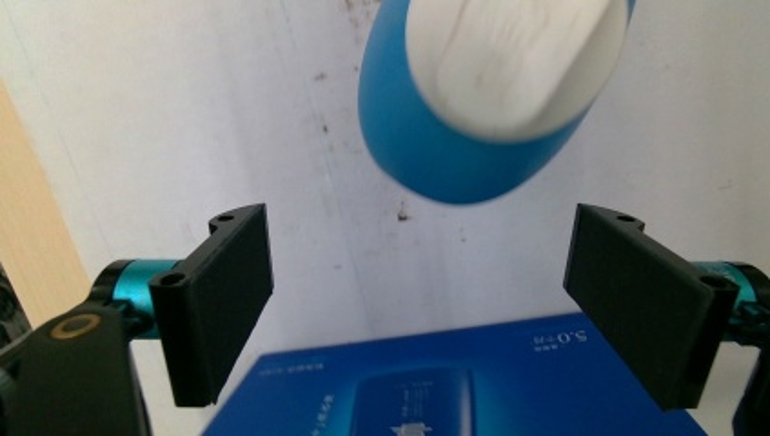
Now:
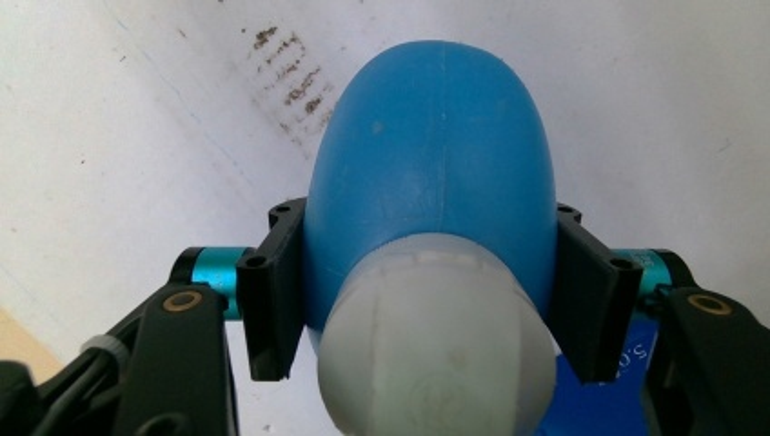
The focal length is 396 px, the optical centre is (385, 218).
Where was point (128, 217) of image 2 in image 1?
[162, 29]
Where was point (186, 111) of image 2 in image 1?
out of view
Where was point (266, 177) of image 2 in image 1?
[311, 44]
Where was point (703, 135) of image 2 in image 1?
[713, 166]
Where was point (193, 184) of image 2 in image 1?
[239, 23]
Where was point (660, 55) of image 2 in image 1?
[707, 77]
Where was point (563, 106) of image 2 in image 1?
[606, 89]
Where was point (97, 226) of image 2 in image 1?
[128, 26]
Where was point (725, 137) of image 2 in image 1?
[731, 175]
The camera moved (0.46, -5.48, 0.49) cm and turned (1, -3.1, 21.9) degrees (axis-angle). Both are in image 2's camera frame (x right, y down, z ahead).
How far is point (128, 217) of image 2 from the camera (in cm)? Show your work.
In image 1: (162, 29)
Lens distortion: small
Without the rotation = (162, 29) rotated by (-1, 3.1, -21.9) degrees = (140, 132)
Disparity in y = 132 - 217 = -85 px
Pixels from centre = 132 - 218 = -86 px
Depth = (focal length × move down - pixels from centre × move ahead) / disparity = (396 × (-5.48) - (-86) × 0.49) / (-85) = (-2170.08 - (-42.14)) / (-85) = -2127.94 / (-85) = 25.0 cm
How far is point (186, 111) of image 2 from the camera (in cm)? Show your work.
In image 1: out of view, so can't triangulate
Depth ≈ 22.9 cm
